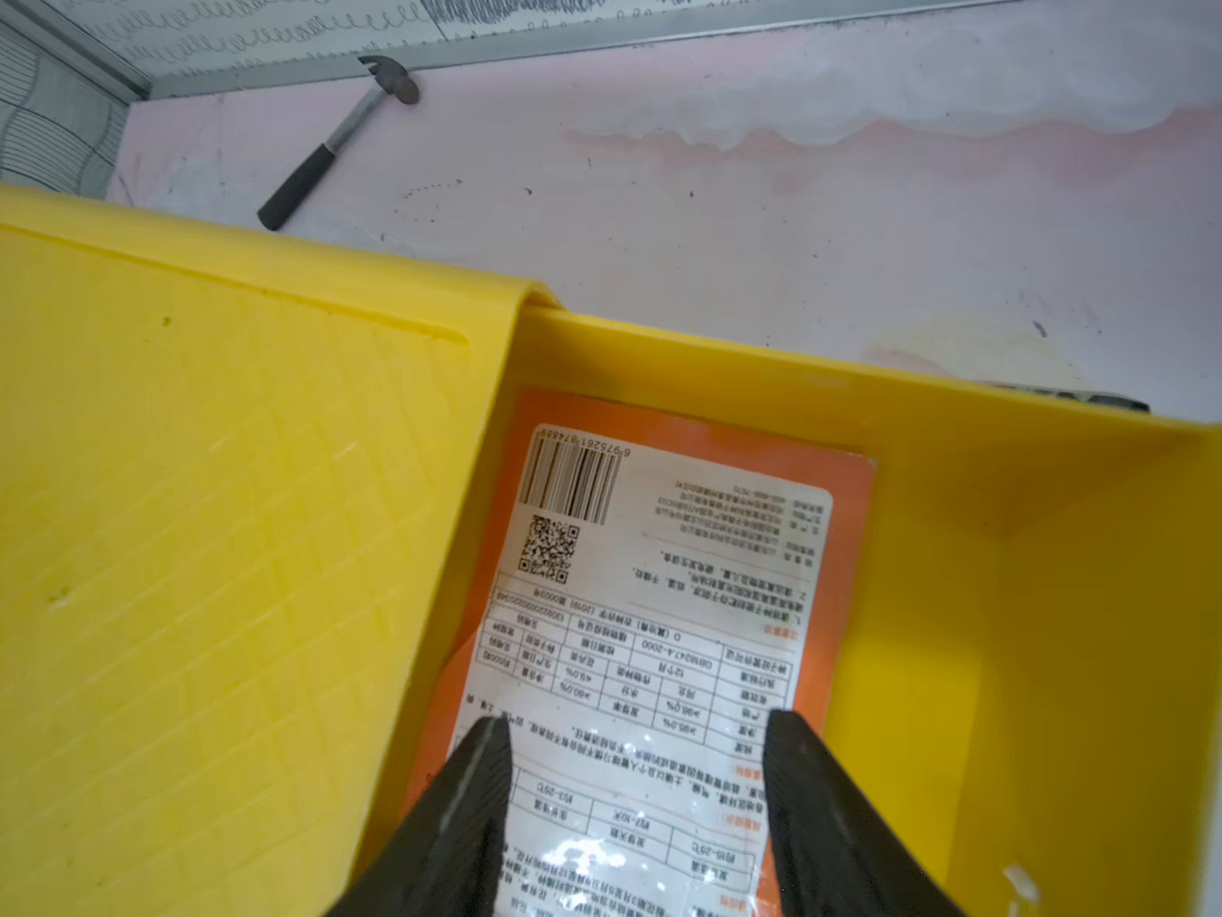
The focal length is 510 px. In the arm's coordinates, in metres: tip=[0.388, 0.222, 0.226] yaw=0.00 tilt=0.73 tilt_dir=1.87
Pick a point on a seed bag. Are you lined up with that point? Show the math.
Seed bag: pixel (660, 635)
Spot straight below the gripper: (680, 689)
Error right in the picture ≈ -0.005 m
Error up in the picture ≈ 0.013 m
Picture right, in the arm's axes = (cos(yaw), sin(yaw)) = (cos(0.00), sin(0.00)) = (1.000, 0.000)
Picture up, in the arm's axes = (-sin(yaw), cos(yaw)) = (0.000, 1.000)
Move = error right × picture right + error up × picture up = -0.005 × (1.000, 0.000) + 0.013 × (0.000, 1.000) = (-0.005, 0.013) m
Target = tip + move = (0.388, 0.222) + (-0.005, 0.013) = (0.383, 0.235) m
Distance to move = √((-0.005)² + 0.013²) = 0.014 m
Lined up (within 0.02 m)? 0.014 < 0.02, so yes
